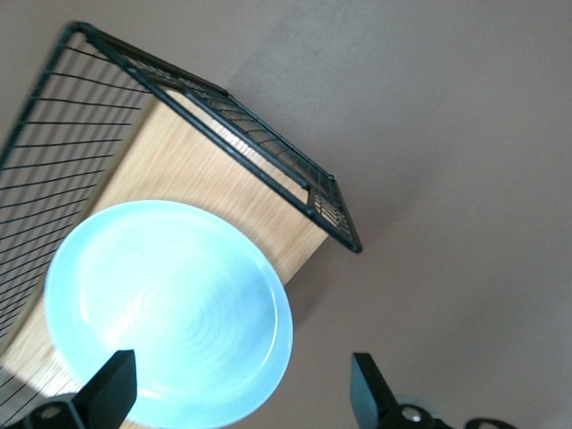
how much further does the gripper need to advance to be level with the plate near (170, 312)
0.11 m ahead.
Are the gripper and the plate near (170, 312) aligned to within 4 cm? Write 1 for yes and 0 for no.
0
